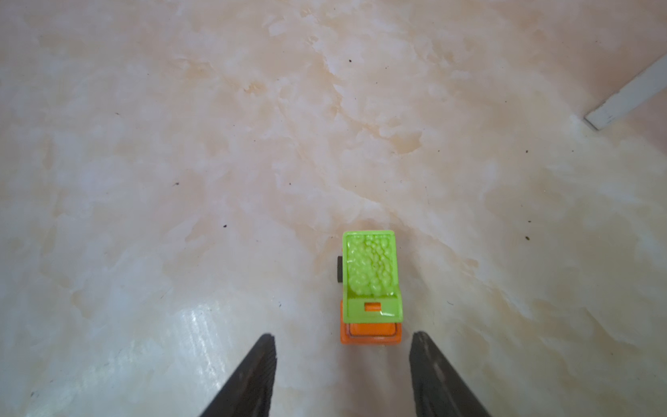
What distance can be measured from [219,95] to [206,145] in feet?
0.125

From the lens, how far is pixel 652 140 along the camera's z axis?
0.158 m

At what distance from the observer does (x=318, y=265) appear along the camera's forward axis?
0.154 metres

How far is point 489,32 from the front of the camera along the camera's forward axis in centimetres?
19.1

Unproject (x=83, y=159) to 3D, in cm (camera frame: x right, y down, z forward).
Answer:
(-16.9, -3.2, 18.7)

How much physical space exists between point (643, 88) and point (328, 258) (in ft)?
0.608

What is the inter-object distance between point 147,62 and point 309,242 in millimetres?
187

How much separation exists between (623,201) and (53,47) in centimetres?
41.8

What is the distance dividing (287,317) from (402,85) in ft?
0.517

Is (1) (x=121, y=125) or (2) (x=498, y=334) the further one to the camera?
(1) (x=121, y=125)

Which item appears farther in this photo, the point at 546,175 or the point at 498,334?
the point at 546,175

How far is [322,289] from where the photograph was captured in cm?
15.0

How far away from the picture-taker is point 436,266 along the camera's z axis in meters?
0.149

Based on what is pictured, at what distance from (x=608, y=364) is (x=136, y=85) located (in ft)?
1.078

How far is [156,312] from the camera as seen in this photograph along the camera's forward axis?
0.154 meters

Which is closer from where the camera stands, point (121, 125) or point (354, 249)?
point (354, 249)

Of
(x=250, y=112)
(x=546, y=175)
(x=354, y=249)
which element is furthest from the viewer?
(x=250, y=112)

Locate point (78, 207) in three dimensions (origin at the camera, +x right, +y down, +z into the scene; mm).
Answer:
(-161, -1, 176)

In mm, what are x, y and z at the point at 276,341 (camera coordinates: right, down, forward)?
(-29, 64, 145)

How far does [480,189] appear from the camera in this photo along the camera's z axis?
0.159m

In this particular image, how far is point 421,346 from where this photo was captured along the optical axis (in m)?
0.086

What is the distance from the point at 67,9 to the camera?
232 millimetres

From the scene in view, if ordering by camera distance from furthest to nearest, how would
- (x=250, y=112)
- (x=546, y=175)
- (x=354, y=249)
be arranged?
(x=250, y=112) → (x=546, y=175) → (x=354, y=249)
